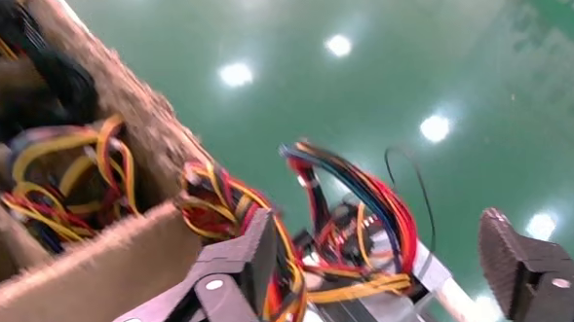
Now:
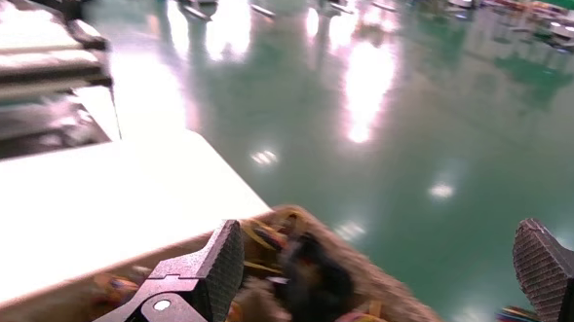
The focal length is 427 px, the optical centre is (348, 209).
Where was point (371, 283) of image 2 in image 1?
[119, 93]
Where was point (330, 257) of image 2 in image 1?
[62, 47]
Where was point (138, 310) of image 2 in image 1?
on the gripper
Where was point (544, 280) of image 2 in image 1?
on the gripper
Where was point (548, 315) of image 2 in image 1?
on the gripper
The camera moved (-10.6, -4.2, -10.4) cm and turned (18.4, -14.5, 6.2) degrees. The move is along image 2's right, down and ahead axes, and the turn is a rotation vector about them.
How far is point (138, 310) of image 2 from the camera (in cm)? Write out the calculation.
In image 1: it moves with the camera, so can't triangulate
Estimated depth ≈ 10.1 cm
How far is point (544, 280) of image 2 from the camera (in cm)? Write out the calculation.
In image 1: it moves with the camera, so can't triangulate
Estimated depth ≈ 12.6 cm
